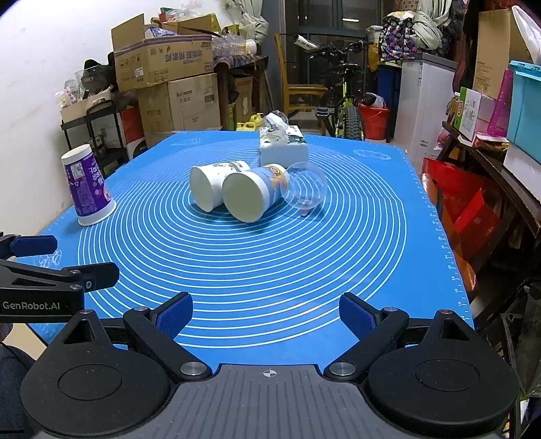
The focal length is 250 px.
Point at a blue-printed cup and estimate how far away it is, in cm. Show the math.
Location: (249, 192)
Endpoints: (223, 202), (280, 188)
Apparent span = √((280 - 223)² + (202 - 188)²) = 59 px
True span ≈ 7.8 cm
Depth = focal length · true span / apparent span = 250 · 7.8 / 59 = 33.1 cm
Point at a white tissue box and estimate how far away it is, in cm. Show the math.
Location: (291, 153)
Endpoints: (259, 156), (305, 141)
Apparent span = √((305 - 259)² + (156 - 141)²) = 48 px
True span ≈ 8.9 cm
Depth = focal length · true span / apparent span = 250 · 8.9 / 48 = 46.4 cm
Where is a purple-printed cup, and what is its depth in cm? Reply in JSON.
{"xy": [94, 205], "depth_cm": 34.7}
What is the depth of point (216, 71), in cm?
118.9
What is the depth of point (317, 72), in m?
2.570
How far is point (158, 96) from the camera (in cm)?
97.7
